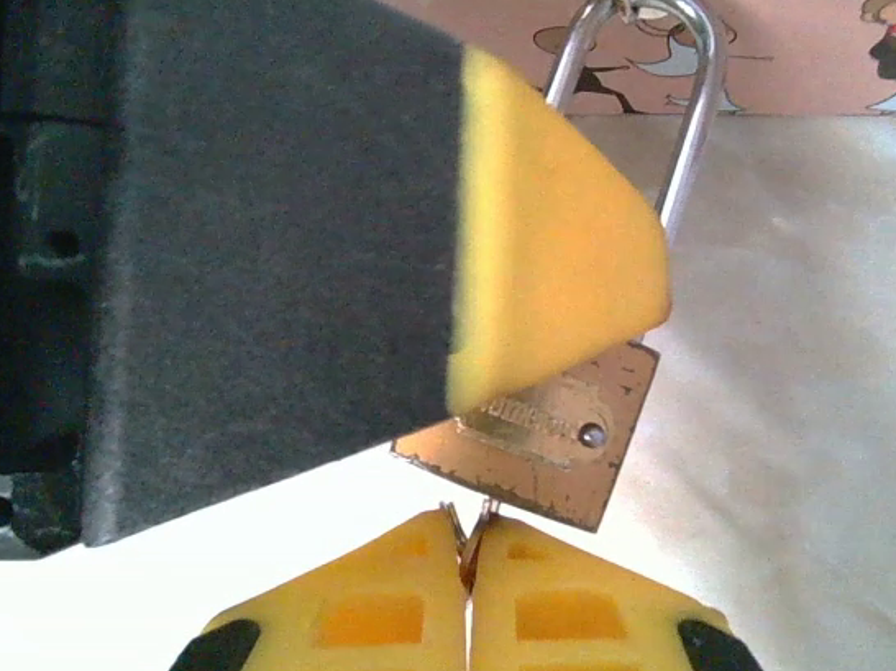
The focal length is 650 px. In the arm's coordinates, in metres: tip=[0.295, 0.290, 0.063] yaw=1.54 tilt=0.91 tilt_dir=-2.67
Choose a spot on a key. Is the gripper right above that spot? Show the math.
Key: at (468, 565)
Going straight down, the gripper lands at: (464, 552)
Error right in the image ≈ 0.010 m
Error up in the image ≈ -0.001 m
Image right, in the arm's axes = (cos(yaw), sin(yaw)) = (cos(1.54), sin(1.54)) = (0.031, 1.000)
Image up, in the arm's axes = (-sin(yaw), cos(yaw)) = (-1.000, 0.031)
Move = error right × image right + error up × image up = 0.010 × (0.031, 1.000) + (-0.001) × (-1.000, 0.031) = (0.001, 0.010) m
Goal = tip + move = (0.295, 0.290) + (0.001, 0.010) = (0.296, 0.300) m
Distance to move = √(0.001² + 0.010²) = 0.010 m
Lined up (within 0.02 m)? 0.010 < 0.02, so yes
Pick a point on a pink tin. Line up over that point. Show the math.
Pink tin: at (804, 23)
Going straight down, the gripper lands at: (464, 552)
Error right in the image ≈ 0.057 m
Error up in the image ≈ 0.080 m
Image right, in the arm's axes = (cos(yaw), sin(yaw)) = (cos(1.54), sin(1.54)) = (0.031, 1.000)
Image up, in the arm's axes = (-sin(yaw), cos(yaw)) = (-1.000, 0.031)
Move = error right × image right + error up × image up = 0.057 × (0.031, 1.000) + 0.080 × (-1.000, 0.031) = (-0.078, 0.059) m
Goal = tip + move = (0.295, 0.290) + (-0.078, 0.059) = (0.217, 0.349) m
Distance to move = √((-0.078)² + 0.059²) = 0.098 m
Lined up already (within 0.02 m)? 0.098 ≥ 0.02, so no
